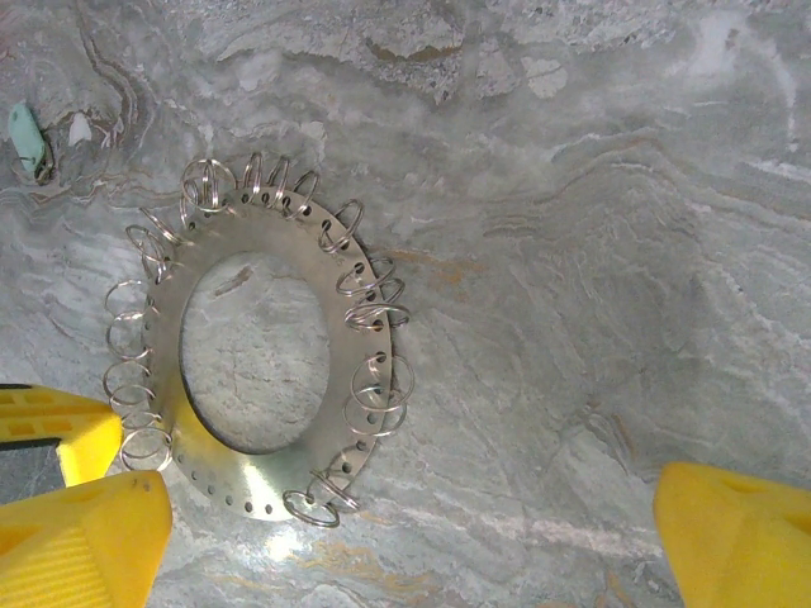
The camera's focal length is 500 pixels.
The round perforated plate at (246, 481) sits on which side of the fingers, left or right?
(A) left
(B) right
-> A
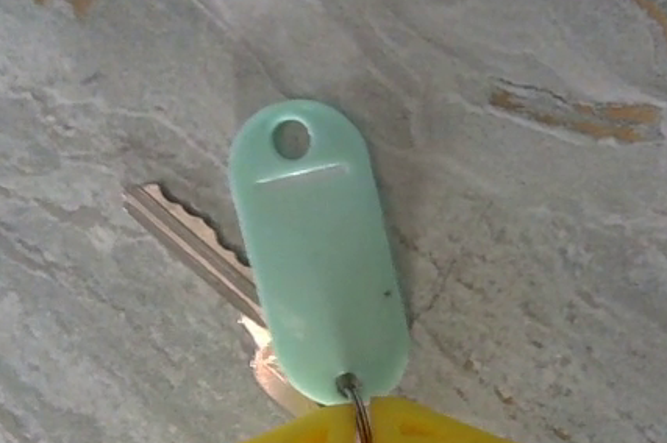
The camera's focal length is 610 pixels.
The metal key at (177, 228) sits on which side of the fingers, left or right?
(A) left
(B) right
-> A
